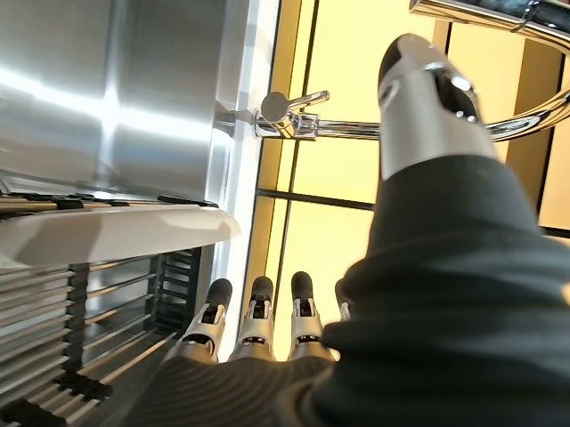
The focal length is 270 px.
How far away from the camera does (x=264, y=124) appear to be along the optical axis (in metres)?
0.41

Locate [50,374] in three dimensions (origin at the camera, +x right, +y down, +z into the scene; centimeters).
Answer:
(-24.9, 17.2, 29.6)

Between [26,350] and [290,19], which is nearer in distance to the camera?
[26,350]

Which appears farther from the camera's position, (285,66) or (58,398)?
(285,66)

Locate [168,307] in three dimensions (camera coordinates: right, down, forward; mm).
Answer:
(-169, 140, 419)

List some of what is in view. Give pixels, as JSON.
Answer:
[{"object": "white plate", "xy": [107, 233]}]

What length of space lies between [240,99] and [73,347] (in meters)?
0.41

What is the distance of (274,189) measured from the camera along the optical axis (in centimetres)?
53.3

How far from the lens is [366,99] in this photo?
517mm

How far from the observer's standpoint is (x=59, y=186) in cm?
42.7

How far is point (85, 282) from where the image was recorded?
330 millimetres

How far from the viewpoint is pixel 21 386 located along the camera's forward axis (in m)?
0.27

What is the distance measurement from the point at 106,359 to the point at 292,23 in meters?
0.63

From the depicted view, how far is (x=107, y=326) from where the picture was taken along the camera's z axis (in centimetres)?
37.5

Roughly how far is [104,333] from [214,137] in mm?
315

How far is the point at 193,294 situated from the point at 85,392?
160 millimetres

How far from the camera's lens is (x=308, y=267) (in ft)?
1.75
